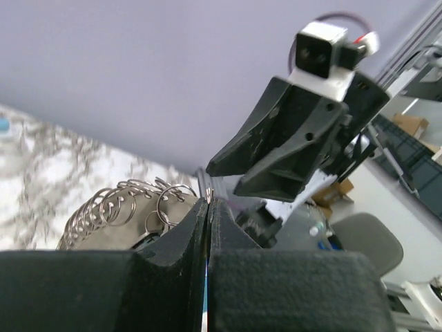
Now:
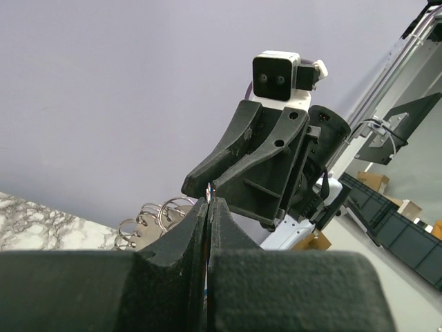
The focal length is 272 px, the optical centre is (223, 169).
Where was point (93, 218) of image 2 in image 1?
[118, 145]
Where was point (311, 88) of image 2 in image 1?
moved
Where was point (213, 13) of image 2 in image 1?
out of view
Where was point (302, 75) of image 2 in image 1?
moved
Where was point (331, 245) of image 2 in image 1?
[353, 188]
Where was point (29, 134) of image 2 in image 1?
[49, 55]
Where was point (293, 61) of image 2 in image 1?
moved
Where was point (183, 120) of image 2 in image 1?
[211, 43]
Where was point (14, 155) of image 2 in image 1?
[37, 79]
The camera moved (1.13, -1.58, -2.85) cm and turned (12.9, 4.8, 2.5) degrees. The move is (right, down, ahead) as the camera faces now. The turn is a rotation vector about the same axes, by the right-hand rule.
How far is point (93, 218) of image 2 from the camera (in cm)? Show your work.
In image 1: (118, 145)
Lens distortion: small
With the camera's turn undone = (118, 145) rotated by (-12.9, -4.8, -2.5) degrees = (90, 212)
Parallax in y = 212 − 218 = -6 px, too small to triangulate
Depth by eye ≈ 71.6 cm
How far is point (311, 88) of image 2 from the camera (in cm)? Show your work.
In image 1: it moved, so can't triangulate
Depth by eye ≈ 25.8 cm
